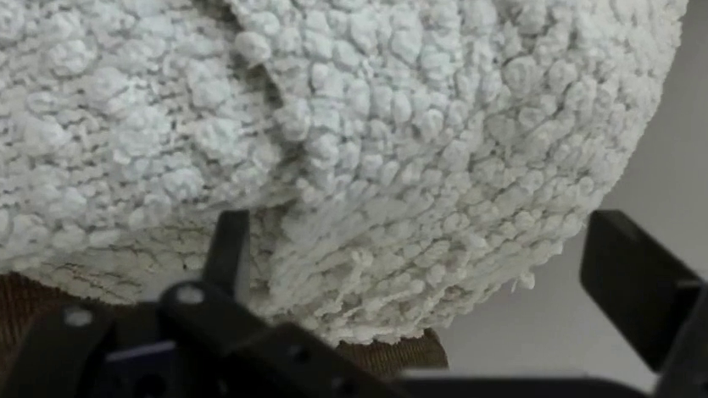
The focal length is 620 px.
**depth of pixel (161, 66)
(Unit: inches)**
Roughly 6.0in from the viewpoint.

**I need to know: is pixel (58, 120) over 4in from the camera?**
yes

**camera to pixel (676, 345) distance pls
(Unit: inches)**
I'd say 3.9in.

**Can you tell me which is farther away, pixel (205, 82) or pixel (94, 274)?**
Pixel (94, 274), by depth.

